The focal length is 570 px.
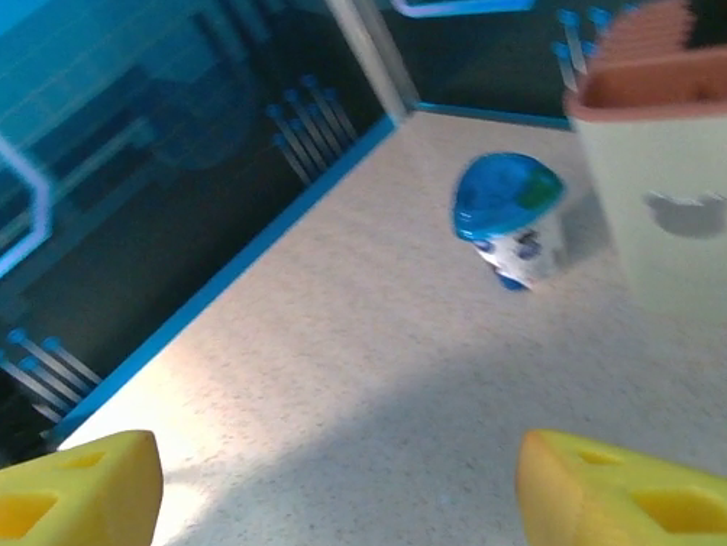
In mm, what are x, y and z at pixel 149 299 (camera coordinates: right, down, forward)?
(-311, 38, 808)

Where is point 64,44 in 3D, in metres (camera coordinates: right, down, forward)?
(-0.358, -0.274, 0.642)

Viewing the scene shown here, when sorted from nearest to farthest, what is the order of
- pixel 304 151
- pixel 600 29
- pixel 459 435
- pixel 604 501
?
pixel 604 501 → pixel 459 435 → pixel 600 29 → pixel 304 151

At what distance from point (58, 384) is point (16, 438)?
2.184ft

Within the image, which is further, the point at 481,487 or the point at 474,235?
the point at 474,235

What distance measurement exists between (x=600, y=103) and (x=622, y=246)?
115mm

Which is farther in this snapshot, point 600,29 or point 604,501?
point 600,29

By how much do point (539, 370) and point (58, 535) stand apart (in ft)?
1.52

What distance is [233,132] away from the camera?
2.640 feet

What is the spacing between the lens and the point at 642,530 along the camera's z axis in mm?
63

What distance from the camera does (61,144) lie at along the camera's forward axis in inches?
26.54

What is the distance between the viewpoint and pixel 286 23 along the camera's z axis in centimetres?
80.2

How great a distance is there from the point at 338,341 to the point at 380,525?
21.1cm

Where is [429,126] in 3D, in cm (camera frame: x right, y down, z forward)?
(9.7, -21.9, 84.5)

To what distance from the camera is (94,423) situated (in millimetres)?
721

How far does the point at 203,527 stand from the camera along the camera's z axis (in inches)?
20.87

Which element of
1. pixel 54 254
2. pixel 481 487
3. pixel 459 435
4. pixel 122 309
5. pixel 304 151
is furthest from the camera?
pixel 304 151

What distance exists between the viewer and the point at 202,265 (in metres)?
0.84

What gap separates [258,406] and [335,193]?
14.02 inches

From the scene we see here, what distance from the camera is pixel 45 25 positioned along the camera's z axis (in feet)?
2.05

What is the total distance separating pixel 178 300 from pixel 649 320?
624mm

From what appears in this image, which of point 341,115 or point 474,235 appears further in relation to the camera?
point 341,115

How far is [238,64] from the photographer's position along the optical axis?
0.78 meters
